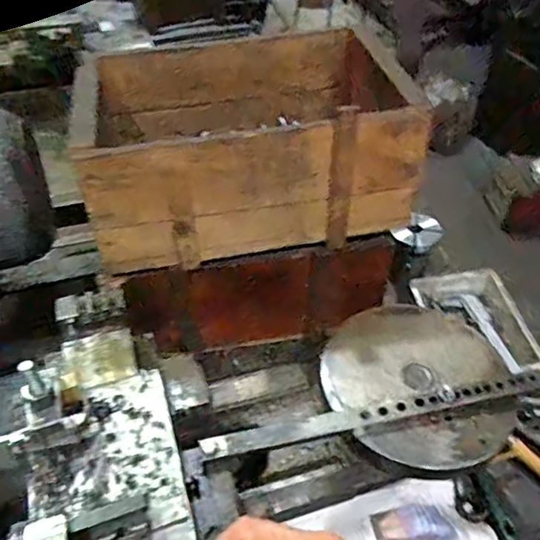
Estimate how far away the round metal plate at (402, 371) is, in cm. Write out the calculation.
Edges: (319, 374), (510, 374)
Physical size ≈ 19.0 cm
Size in the image = 510 − 319 = 191 px
Focal length ≈ 560 px
Distance from the camera = focal length × physical size ÷ size in the image = 560 × 19.0 ÷ 191 = 55.7 cm
